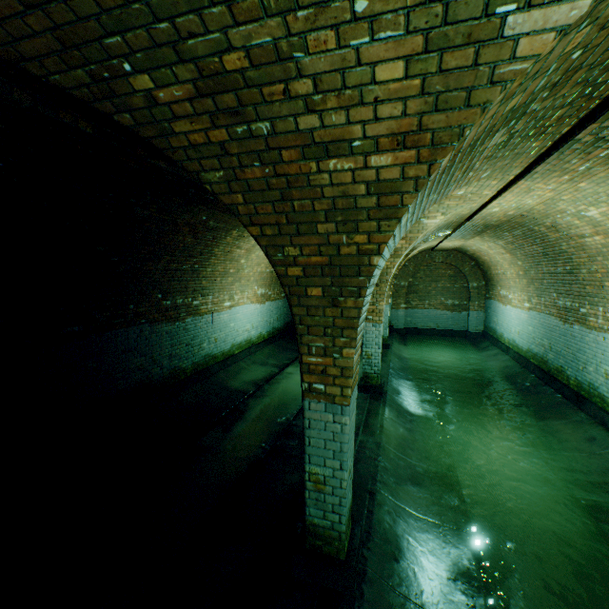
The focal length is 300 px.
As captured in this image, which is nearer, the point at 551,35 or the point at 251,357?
the point at 551,35

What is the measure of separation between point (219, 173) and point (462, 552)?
495 cm

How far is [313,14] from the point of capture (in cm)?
138

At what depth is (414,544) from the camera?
370cm

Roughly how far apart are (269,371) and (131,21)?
32.1 ft

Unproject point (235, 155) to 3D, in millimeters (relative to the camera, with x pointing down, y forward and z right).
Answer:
(-1031, 2107, -477)

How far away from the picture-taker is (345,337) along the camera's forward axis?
2.70 m

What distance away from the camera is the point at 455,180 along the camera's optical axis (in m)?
2.99

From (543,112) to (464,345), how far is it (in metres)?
14.0

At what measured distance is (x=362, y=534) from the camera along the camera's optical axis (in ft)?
11.6

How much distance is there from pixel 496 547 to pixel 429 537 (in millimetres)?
904

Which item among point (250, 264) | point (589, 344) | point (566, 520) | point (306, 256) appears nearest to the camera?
point (306, 256)

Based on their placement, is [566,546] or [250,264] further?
[250,264]

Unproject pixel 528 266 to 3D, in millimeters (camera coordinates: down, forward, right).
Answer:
(-1175, 9516, 7003)

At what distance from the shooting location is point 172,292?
751 centimetres

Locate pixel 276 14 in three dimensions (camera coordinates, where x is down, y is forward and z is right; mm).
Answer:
(-1332, 1399, -129)

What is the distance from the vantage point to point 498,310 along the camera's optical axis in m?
13.4

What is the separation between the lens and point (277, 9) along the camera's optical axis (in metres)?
1.38

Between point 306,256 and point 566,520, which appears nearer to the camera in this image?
point 306,256

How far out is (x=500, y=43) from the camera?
53.9 inches

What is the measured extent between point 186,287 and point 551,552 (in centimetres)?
825

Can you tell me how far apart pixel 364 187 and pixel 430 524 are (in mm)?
4416

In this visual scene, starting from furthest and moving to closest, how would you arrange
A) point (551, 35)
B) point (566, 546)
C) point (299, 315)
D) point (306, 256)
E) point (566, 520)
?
point (566, 520), point (566, 546), point (299, 315), point (306, 256), point (551, 35)
